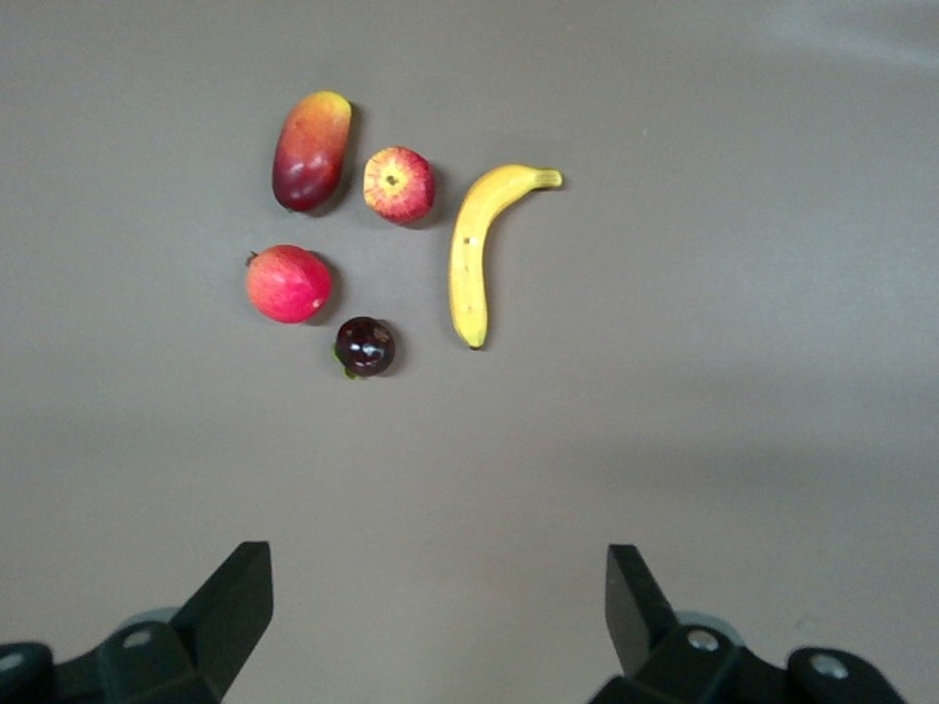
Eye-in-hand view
Prompt: Which side of the image, left or right, is nearer to the red fruit at (286,283)?
Response: left

Prompt: If the wrist camera were rolled a full turn about its viewing axis before the shot, which side of the banana would the mango appear on, right or left?
Response: left

Prompt: Would tapping the red fruit at (286,283) from the right move it closer to the middle of the image?
Response: no

Prompt: In a frame centered on the banana with image x pointing right, is the x coordinate of the mango negative or positive?
Response: negative

Prompt: If the photo were read like a map with north at the top, which of the mango or the red fruit at (286,283) would be further south?
Response: the red fruit

